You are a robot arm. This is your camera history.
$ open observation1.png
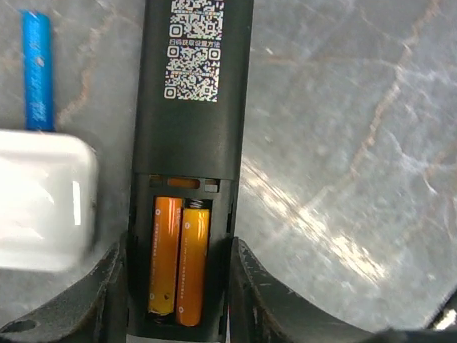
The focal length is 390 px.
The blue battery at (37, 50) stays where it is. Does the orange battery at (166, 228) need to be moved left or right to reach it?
Left
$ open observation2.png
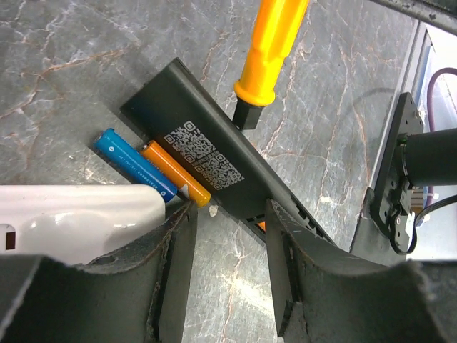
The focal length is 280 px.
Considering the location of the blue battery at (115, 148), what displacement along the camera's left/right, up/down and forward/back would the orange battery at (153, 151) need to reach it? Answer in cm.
Left by 1.4 cm, then up by 0.1 cm, then back by 1.0 cm
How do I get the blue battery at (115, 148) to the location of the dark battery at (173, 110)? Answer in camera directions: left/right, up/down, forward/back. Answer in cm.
Right by 2.6 cm, then up by 1.6 cm, then back by 0.2 cm
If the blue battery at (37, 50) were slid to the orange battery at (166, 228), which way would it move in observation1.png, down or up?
Down
